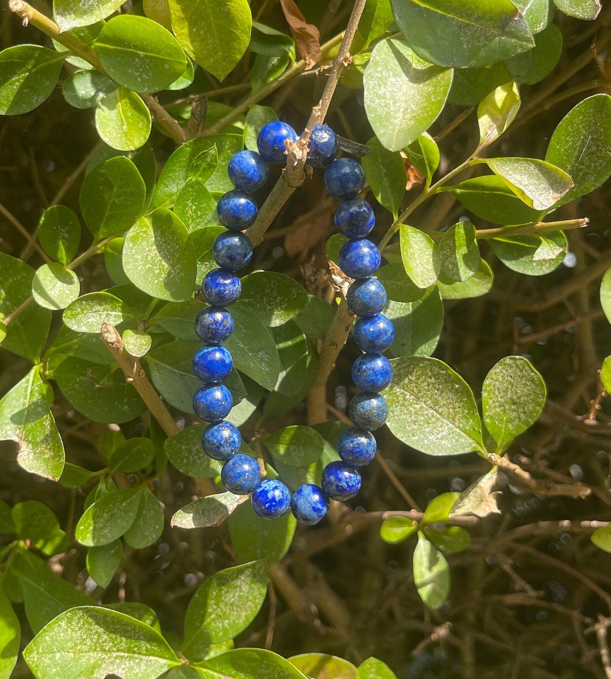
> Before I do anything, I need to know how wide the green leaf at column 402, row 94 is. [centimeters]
Close to 1.6cm.
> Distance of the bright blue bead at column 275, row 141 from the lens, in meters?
0.183m or so.
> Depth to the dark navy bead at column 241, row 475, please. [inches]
Somewhere near 7.5in.
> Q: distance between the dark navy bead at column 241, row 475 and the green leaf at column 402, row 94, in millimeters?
I'd say 80mm.
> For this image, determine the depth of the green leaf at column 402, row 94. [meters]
Depth: 0.182m.
